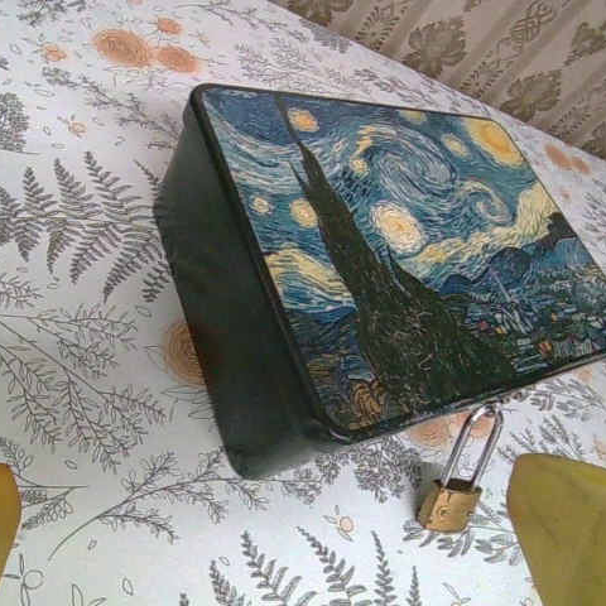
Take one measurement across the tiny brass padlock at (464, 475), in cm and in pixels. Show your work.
Physical span ≈ 7.3 cm
Edge pixels: (437, 530), (498, 408)
Apparent span = sqrt((498 - 437)^2 + (530 - 408)^2) = 136 px
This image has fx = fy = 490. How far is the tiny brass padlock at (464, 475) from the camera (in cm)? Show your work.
Distance from the camera = focal length * physical span / apparent span = 490 * 7.3 / 136 = 26.3 cm
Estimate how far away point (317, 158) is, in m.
0.24
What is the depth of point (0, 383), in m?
0.22
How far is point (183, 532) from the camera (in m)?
0.22
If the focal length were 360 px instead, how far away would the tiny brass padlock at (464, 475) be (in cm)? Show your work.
Distance from the camera = focal length * physical span / apparent span = 360 * 7.3 / 136 = 19.3 cm
